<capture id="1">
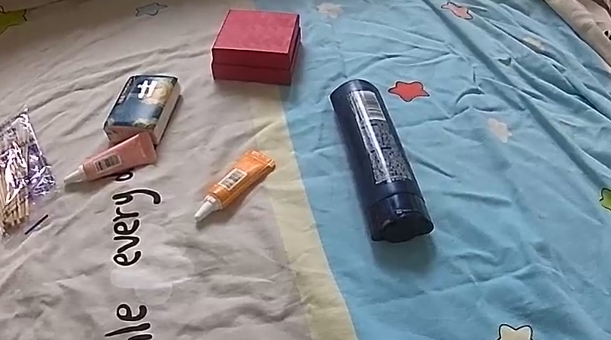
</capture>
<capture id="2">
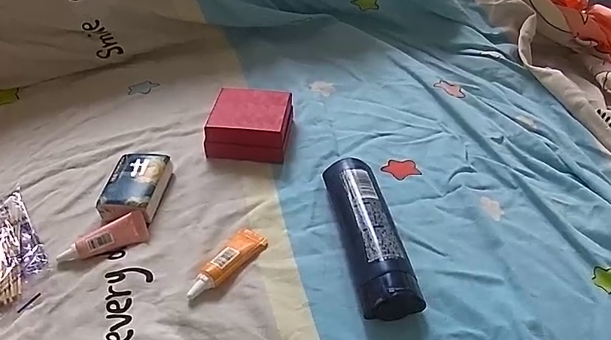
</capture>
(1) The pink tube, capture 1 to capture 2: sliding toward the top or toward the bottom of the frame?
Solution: toward the bottom
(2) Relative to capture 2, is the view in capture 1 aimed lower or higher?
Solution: lower
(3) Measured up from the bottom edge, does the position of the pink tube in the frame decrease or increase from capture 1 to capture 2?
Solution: decrease
